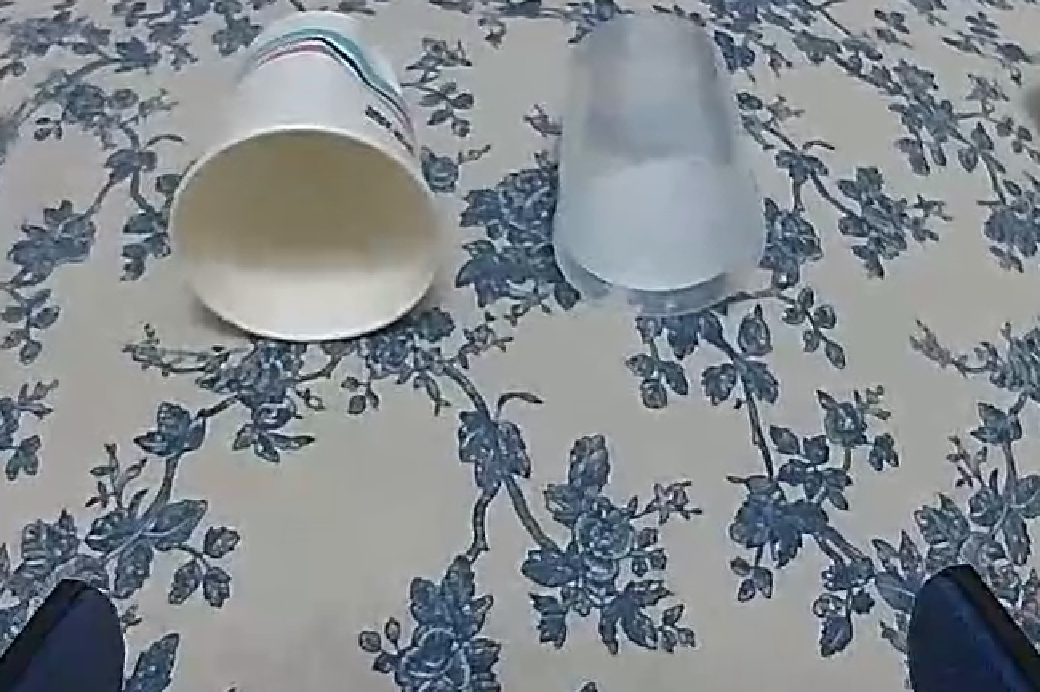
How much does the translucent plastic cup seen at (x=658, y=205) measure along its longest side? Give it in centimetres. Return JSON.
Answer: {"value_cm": 9.4}
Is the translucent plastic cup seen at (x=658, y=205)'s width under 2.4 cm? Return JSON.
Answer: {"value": false}
